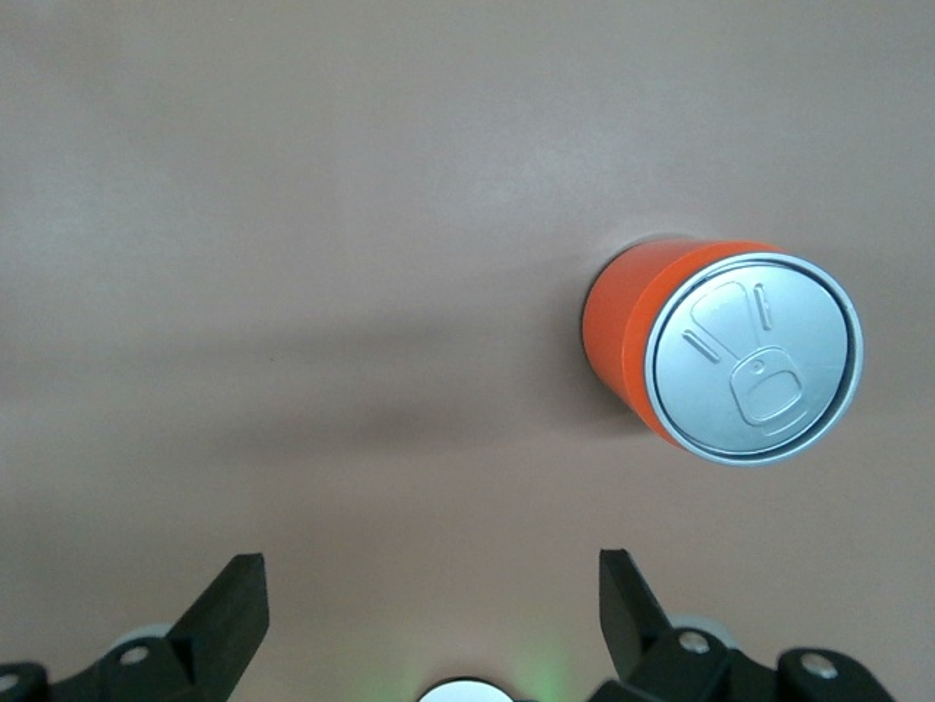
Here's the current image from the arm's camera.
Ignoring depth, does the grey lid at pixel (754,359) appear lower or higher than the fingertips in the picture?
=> In the picture, the grey lid at pixel (754,359) appears higher than the fingertips.
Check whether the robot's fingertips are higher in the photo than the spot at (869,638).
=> Yes.
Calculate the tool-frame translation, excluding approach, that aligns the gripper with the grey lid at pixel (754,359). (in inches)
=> You'd move 8.9 inches right and 1.0 inches up.
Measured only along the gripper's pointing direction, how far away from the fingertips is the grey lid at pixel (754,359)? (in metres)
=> Roughly 0.260 metres ahead of the tips.
